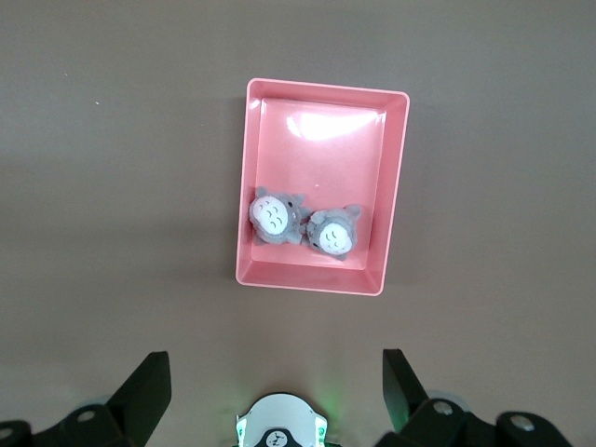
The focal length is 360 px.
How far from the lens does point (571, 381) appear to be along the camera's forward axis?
2.376 feet

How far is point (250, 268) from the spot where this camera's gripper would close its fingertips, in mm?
488

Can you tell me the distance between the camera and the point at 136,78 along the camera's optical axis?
0.616 m

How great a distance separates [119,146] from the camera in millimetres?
640

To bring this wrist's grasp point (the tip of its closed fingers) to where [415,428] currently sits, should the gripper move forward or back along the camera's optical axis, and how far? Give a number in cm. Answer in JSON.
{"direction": "back", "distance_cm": 6.9}

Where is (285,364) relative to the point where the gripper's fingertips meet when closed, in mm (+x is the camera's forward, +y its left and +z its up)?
(559, 19, -221)

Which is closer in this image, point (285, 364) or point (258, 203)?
point (258, 203)

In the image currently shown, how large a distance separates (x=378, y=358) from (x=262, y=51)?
611 mm

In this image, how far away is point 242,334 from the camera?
71.1 centimetres

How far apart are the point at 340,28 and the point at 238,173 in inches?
11.78

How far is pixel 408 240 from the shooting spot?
669 millimetres

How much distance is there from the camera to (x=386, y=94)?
20.88 inches

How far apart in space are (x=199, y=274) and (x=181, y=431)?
1.172ft

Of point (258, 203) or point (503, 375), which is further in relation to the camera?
point (503, 375)

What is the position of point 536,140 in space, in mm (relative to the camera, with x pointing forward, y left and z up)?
(629, -417, 149)

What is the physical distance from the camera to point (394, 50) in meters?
0.603

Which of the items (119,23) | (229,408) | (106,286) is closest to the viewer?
(119,23)

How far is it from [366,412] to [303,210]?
445 millimetres

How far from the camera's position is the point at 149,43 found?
1.984 ft

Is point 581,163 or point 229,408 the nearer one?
point 581,163

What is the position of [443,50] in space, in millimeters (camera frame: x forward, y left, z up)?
(601, -242, 293)

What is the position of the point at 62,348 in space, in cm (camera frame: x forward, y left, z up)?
(72.2, 48.0, -25.1)

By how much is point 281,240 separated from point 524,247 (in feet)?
1.493

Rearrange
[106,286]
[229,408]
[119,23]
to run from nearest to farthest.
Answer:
[119,23], [106,286], [229,408]

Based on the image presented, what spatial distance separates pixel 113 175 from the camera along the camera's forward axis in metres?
0.651

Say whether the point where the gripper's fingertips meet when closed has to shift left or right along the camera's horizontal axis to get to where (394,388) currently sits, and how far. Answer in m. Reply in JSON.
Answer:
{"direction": "right", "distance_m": 0.045}

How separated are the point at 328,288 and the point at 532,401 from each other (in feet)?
1.713
